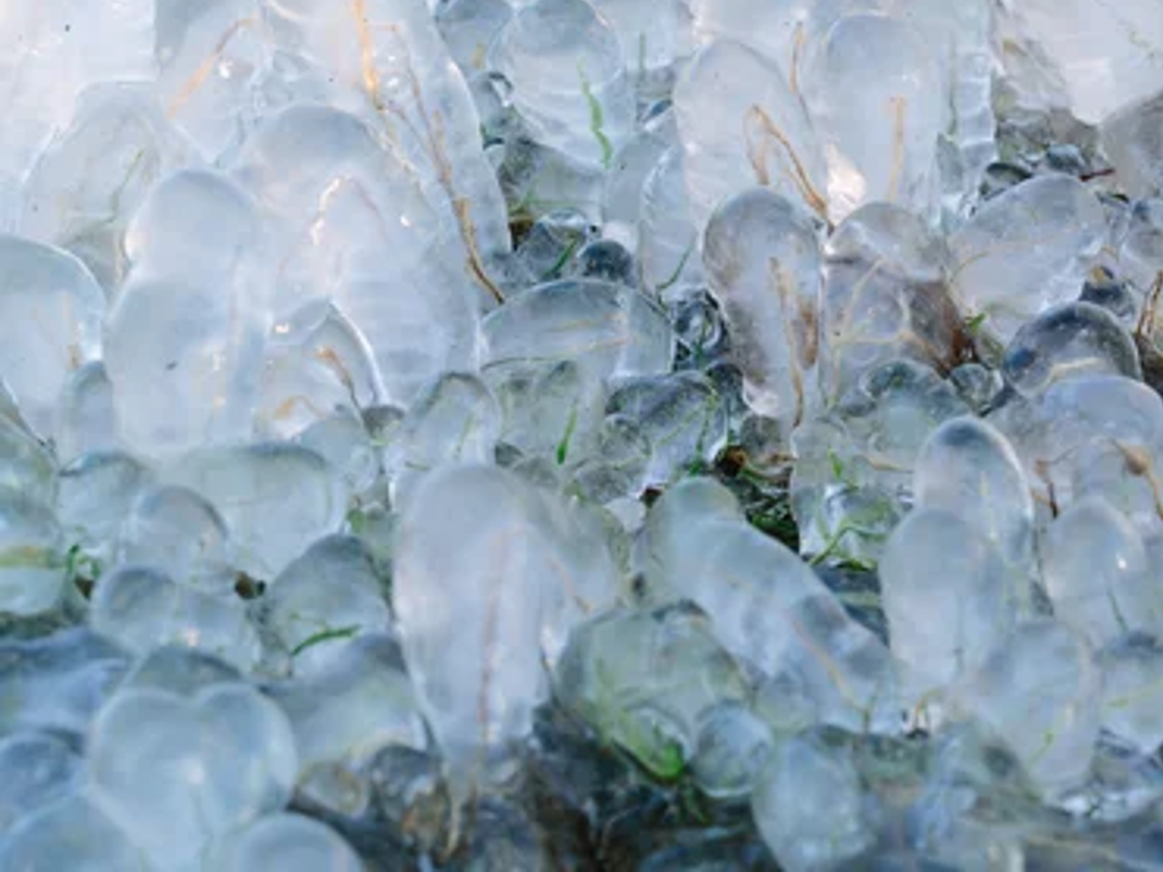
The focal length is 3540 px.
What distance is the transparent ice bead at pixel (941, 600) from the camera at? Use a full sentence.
Relative to the camera, the transparent ice bead at pixel (941, 600) sits at a depth of 57.1 centimeters.
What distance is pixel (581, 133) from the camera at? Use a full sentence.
Relative to the camera, pixel (581, 133) sits at a depth of 75.3 centimeters.
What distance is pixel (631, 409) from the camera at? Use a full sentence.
Relative to the camera, pixel (631, 409) sits at a depth of 66.0 centimeters.
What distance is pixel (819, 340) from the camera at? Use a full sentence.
Relative to the camera, pixel (819, 340) sits at a depth of 67.1 centimeters.
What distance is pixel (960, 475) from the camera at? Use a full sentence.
Relative to the camera, pixel (960, 475) sits at a depth of 59.2 centimeters.
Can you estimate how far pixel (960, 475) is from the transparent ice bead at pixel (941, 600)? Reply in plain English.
Straight-line distance, the transparent ice bead at pixel (941, 600) to pixel (960, 475): 2.8 centimeters.
